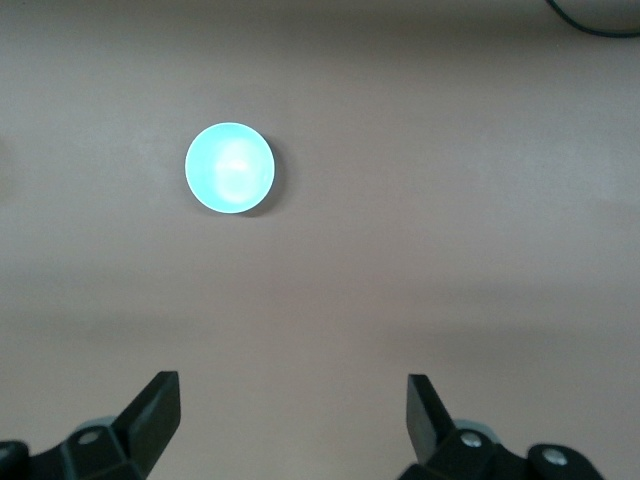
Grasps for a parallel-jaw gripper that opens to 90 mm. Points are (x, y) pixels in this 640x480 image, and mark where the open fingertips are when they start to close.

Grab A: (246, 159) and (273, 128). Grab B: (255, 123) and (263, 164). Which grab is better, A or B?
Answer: A

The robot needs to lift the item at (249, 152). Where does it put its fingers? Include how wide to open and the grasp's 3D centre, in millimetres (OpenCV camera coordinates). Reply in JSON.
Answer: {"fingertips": [[235, 166], [250, 122]], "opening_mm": 65, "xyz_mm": [-111, -135, 539]}

